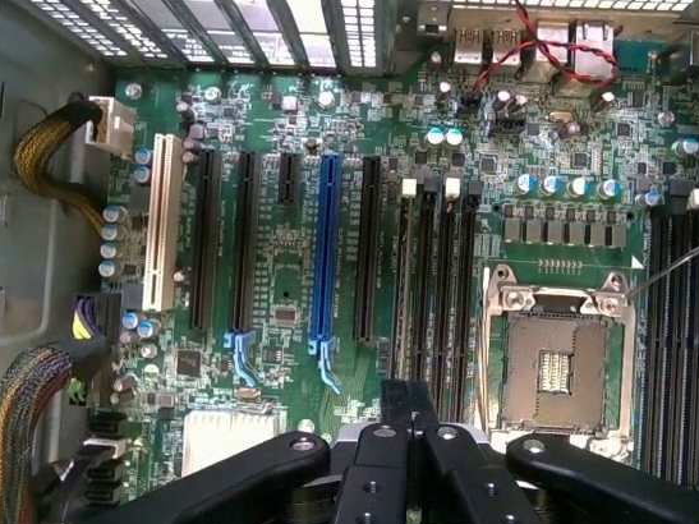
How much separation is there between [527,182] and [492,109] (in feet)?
0.14

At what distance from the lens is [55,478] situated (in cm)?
25.7

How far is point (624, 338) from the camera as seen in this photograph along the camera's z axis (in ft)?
0.80

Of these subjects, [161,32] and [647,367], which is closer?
[161,32]

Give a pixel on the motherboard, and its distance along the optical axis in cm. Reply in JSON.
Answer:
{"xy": [290, 257], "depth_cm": 25.6}

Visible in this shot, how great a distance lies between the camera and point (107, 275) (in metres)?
0.25

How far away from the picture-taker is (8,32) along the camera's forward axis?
199 millimetres

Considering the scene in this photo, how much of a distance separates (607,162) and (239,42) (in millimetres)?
187

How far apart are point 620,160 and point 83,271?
0.900 feet

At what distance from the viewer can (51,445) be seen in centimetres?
25.0

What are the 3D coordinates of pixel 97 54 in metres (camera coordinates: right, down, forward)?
(-0.124, -0.102, 0.246)

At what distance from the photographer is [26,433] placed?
7.10 inches

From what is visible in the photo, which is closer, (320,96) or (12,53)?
(12,53)

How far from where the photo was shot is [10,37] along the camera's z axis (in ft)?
0.66

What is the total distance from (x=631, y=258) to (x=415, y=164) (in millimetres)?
117

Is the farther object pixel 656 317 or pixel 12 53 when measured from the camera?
pixel 656 317

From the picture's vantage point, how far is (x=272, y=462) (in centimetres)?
9.7

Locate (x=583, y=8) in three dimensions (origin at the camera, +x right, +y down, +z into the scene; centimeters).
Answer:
(10.2, -11.0, 21.1)
